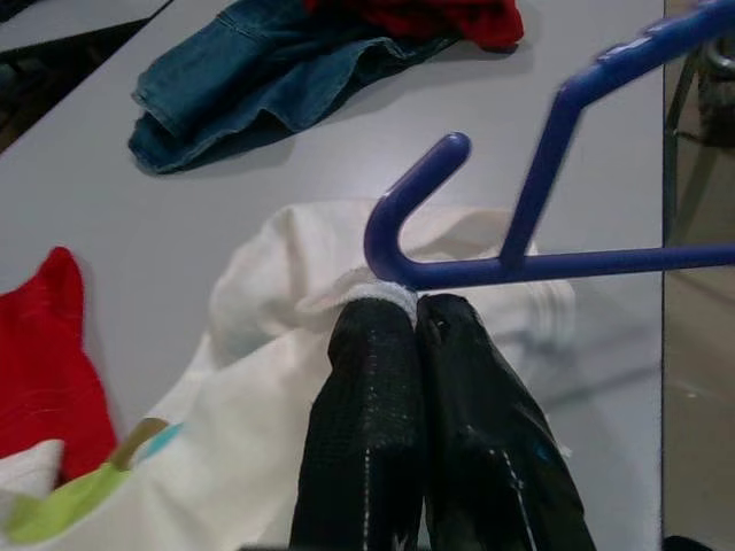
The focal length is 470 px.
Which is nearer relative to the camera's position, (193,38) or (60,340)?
(60,340)

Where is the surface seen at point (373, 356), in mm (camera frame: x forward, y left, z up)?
(68, 0, -12)

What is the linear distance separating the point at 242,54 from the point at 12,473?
0.369 meters

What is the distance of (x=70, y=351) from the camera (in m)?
0.289

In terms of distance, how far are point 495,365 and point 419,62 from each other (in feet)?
1.326

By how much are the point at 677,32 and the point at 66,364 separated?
1.078 feet

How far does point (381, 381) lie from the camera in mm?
64

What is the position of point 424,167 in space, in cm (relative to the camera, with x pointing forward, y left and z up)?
(8.8, -1.0, 2.0)

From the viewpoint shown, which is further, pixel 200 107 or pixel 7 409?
pixel 200 107

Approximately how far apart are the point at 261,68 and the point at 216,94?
54mm

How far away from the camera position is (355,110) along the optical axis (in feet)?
1.311

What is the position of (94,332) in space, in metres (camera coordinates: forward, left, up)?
(0.318, 0.191, -0.039)

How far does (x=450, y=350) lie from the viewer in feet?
0.232

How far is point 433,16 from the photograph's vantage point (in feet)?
1.324

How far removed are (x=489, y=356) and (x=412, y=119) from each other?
1.080 ft

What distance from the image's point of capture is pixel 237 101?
1.442 ft

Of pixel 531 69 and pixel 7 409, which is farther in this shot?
pixel 531 69

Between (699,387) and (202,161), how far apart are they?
89.7 centimetres

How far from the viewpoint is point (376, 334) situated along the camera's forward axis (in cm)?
7.4

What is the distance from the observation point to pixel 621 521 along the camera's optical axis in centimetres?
17.3

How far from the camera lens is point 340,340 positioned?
77 millimetres
